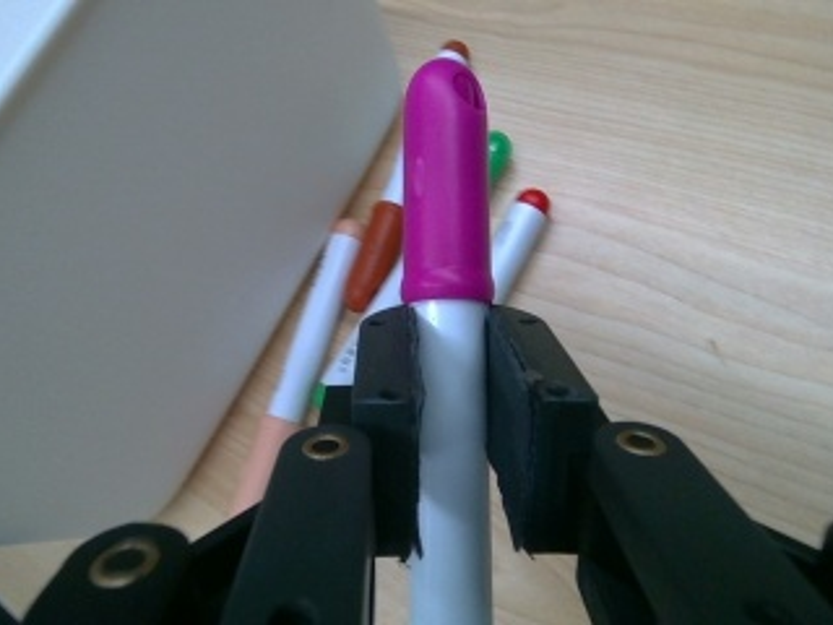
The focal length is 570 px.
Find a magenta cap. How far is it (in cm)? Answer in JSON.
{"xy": [446, 196], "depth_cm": 9.2}
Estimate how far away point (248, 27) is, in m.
0.161
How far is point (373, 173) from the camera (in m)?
0.260
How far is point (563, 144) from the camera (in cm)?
24.0
